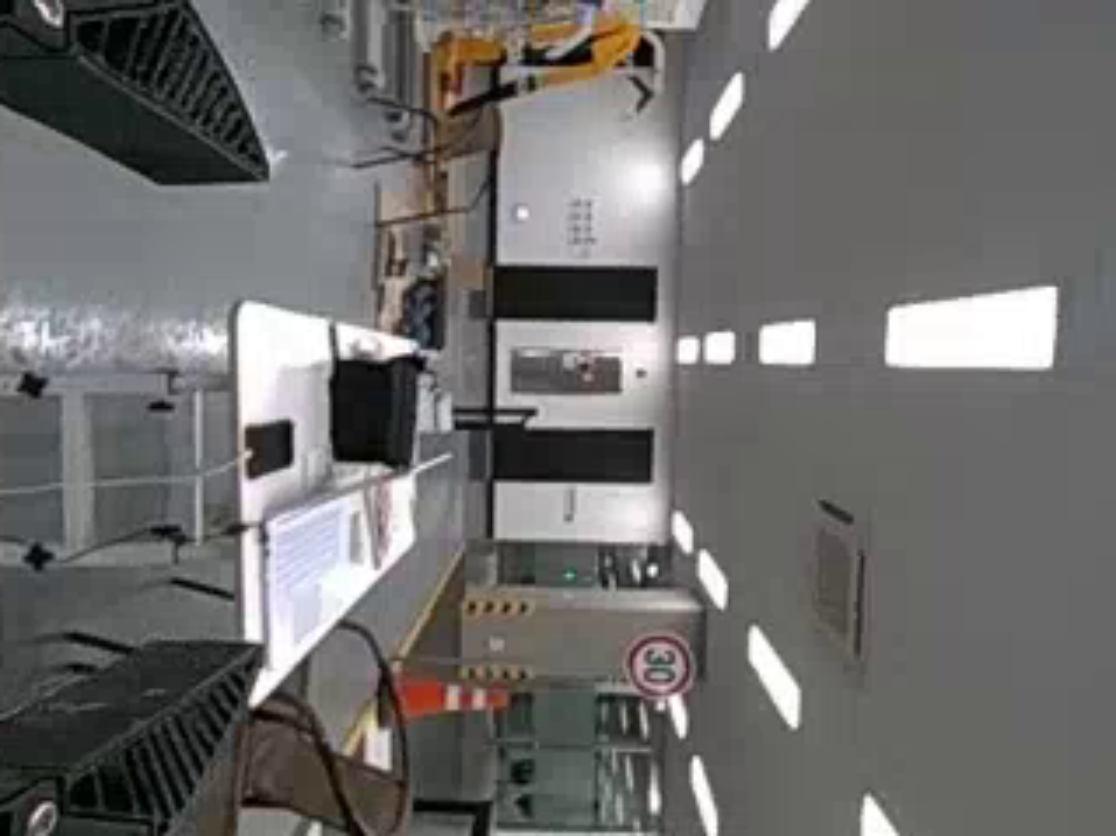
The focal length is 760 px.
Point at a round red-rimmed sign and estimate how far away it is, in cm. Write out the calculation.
Position in the image: (659, 655)
Opposite edges: (627, 666), (694, 666)
Size in pixels = 694 - 627 = 67 px
Actual size ~ 46.7 cm
Distance = focal length * actual size / size in pixels = 760 * 46.7 / 67 = 529.7 cm
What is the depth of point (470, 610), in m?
7.637
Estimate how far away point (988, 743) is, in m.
2.739
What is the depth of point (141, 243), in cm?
206.5
